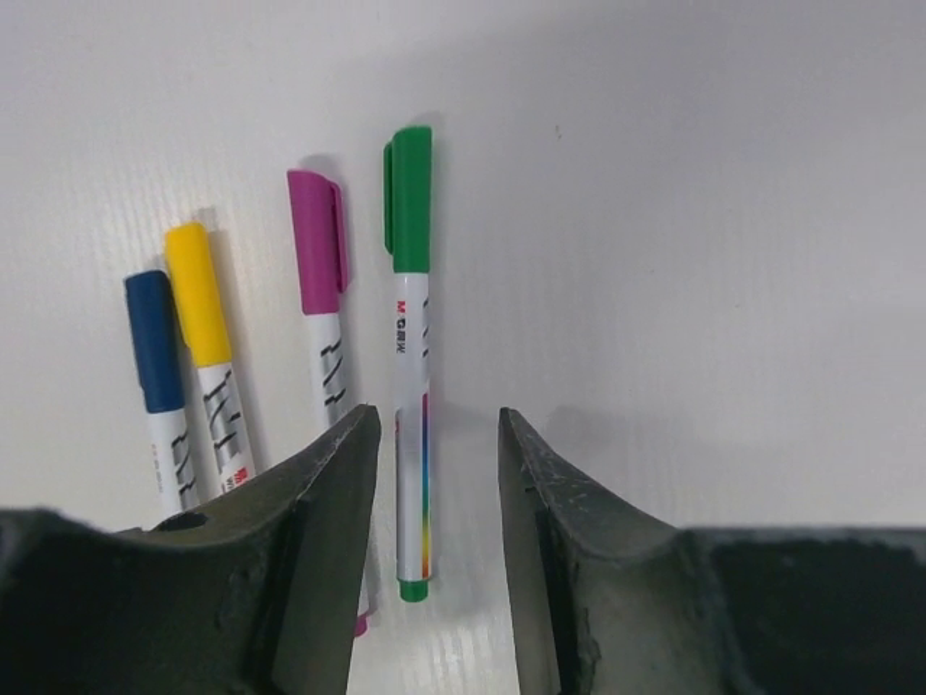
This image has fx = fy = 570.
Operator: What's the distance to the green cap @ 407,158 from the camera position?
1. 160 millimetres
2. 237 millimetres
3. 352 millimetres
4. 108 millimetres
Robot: 1
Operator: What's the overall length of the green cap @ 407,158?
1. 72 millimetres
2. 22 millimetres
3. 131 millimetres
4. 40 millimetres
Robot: 4
